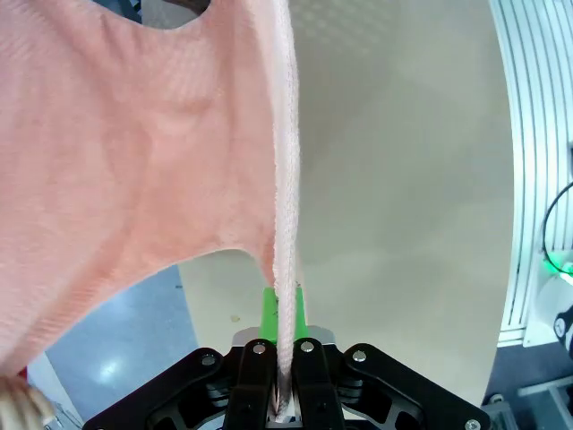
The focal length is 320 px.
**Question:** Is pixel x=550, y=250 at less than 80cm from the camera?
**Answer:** yes

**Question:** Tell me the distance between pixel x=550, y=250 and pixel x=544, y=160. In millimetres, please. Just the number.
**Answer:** 195

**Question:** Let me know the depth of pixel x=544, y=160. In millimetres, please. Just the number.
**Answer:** 501

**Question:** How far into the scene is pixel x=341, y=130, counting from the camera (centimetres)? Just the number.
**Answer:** 46.5

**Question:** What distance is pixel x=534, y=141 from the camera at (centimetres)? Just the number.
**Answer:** 49.8

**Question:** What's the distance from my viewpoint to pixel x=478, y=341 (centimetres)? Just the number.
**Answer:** 49.0

